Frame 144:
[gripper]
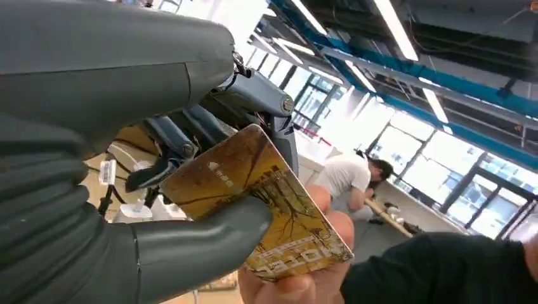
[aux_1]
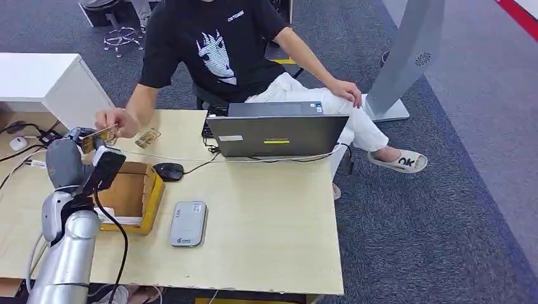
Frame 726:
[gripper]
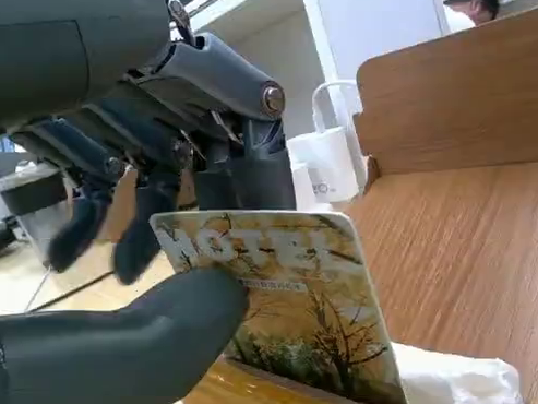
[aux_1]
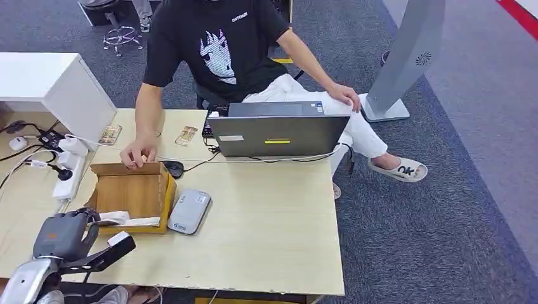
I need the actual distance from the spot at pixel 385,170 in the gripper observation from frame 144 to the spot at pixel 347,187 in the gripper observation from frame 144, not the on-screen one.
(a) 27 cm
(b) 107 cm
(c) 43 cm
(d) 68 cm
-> c
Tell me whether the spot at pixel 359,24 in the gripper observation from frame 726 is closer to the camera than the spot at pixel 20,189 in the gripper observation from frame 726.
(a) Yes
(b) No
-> a
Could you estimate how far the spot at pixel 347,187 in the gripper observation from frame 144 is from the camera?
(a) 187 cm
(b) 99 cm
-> a
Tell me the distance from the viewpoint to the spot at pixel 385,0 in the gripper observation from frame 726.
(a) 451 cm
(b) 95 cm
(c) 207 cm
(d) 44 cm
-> d
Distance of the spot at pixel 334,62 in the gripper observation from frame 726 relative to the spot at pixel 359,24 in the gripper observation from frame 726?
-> 5 cm
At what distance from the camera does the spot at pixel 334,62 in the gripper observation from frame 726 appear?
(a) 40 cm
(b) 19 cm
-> a
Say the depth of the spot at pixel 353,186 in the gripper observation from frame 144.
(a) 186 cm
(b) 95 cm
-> a
